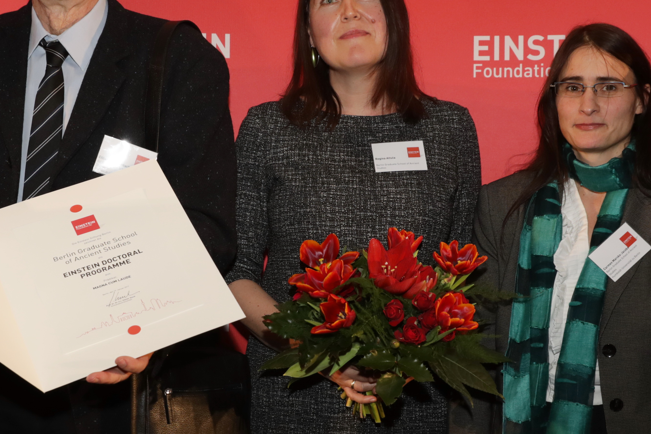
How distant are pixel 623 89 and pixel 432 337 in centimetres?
85

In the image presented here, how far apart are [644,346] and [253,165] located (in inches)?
42.3

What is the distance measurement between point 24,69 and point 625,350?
5.25 feet

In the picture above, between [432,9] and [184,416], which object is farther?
[432,9]

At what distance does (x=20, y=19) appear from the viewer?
2.44 m

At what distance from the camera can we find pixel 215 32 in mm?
3305

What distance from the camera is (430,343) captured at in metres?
2.11

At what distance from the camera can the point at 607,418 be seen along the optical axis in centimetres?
232

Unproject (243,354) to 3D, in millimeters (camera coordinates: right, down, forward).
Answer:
(-198, 329, 2319)

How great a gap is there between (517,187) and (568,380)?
521 mm

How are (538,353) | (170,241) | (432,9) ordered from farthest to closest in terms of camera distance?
(432,9) → (538,353) → (170,241)

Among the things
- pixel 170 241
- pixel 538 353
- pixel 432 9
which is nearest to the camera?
pixel 170 241

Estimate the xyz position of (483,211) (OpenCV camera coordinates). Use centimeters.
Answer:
(42, -2, 259)

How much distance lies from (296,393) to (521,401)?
57cm

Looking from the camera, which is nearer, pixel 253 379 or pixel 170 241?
pixel 170 241

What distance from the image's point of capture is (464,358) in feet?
7.10

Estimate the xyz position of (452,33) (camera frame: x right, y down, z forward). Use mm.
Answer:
(430, -624, 3339)

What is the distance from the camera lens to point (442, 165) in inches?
102

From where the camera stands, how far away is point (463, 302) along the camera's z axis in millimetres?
2126

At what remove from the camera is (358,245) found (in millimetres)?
2495

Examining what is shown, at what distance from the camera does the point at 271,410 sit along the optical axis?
2.54 meters

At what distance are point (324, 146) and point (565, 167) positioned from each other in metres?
0.63

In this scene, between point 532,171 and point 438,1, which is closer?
point 532,171
